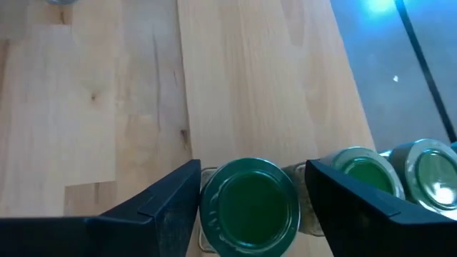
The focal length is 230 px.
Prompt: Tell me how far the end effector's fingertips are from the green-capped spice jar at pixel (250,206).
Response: I'd put it at 0.9 inches.

